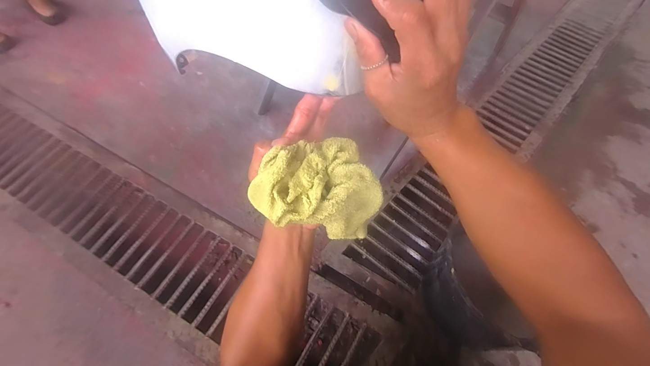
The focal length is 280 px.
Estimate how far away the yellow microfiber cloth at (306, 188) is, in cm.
28.2
